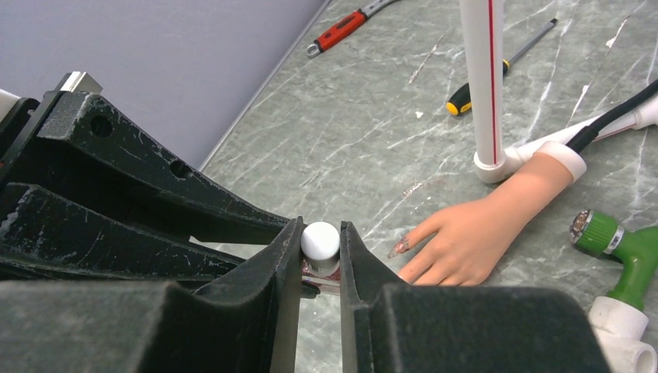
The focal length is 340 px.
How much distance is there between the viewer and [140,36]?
1.754 feet

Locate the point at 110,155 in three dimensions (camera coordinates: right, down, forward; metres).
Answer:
(-0.080, -0.011, 0.118)

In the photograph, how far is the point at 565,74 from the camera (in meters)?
0.436

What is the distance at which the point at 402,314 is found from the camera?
3.2cm

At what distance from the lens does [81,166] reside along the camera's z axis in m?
0.119

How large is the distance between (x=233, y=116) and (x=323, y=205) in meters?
0.346

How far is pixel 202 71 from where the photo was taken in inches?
24.84

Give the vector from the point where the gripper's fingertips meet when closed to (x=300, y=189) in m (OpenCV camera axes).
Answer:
(-0.048, -0.012, 0.382)

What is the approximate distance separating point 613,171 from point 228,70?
0.637m

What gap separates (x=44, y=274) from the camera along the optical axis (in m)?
0.106

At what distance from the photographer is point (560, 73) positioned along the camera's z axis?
43.9 centimetres

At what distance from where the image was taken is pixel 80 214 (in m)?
0.109

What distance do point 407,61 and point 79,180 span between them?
524 millimetres

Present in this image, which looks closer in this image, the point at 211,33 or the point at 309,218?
the point at 309,218

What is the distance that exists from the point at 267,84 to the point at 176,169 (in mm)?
593

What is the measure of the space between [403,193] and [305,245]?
0.363 metres

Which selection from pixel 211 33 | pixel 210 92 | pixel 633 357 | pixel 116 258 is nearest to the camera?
pixel 116 258

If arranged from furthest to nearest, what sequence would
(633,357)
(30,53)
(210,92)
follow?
(210,92) > (30,53) > (633,357)

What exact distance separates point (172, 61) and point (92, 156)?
0.553 metres

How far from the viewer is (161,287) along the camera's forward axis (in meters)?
0.033

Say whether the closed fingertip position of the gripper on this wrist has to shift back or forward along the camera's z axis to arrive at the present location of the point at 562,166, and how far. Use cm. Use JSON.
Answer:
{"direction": "forward", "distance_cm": 18.6}

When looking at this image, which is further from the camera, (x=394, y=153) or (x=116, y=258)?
(x=394, y=153)

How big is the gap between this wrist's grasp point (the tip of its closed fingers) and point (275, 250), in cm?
4.8

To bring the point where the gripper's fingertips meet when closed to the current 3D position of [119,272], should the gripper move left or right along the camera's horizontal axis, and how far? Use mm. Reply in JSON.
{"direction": "left", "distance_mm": 70}

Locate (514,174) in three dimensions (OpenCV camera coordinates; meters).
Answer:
(0.195, -0.011, 0.366)

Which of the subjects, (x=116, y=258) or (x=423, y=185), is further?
(x=423, y=185)

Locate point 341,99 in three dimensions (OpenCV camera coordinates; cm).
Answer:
(1.0, -14.6, 57.9)
